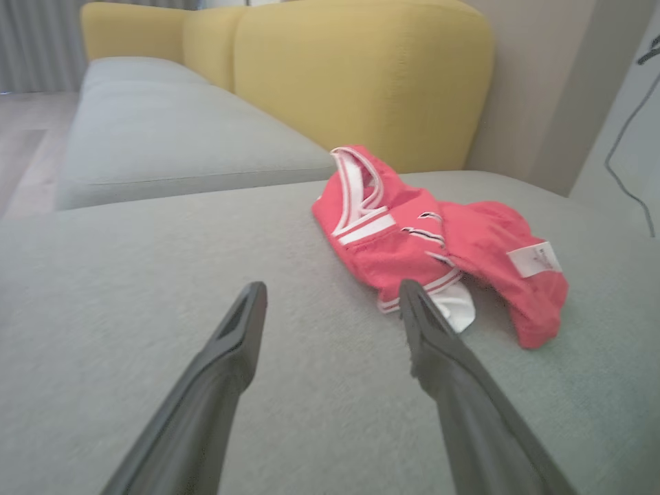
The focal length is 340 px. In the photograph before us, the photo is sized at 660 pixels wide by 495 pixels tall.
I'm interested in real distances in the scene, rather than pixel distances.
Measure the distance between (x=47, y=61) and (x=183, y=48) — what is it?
1411 millimetres

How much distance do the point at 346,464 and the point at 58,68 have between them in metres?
3.878

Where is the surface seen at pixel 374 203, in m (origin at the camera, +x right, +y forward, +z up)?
(0.045, 0.346, 0.045)

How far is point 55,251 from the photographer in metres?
0.296

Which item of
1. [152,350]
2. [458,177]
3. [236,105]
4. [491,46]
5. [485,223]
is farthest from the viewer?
[236,105]

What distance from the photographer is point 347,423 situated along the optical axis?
195 millimetres

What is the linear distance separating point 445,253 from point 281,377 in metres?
0.152

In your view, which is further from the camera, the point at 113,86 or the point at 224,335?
the point at 113,86

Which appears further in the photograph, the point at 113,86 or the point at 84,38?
the point at 84,38

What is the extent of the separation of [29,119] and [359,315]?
9.062 feet

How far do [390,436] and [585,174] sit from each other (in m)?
0.982

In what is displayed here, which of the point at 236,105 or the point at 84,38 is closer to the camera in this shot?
the point at 236,105

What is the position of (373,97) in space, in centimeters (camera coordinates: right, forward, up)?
(9.1, 71.2, 31.2)

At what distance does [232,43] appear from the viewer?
149.1 cm

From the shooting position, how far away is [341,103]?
2.648 feet

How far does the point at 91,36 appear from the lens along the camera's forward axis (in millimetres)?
2171

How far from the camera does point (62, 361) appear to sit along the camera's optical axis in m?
0.201

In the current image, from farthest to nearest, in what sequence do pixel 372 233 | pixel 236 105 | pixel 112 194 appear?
1. pixel 236 105
2. pixel 112 194
3. pixel 372 233

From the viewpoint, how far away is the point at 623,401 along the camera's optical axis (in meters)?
0.251

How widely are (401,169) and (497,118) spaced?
0.892 ft

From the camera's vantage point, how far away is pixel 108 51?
2.243 metres

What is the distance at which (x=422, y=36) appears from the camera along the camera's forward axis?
65.3 centimetres

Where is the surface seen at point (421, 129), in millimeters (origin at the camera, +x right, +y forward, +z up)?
(200, 746, 259)
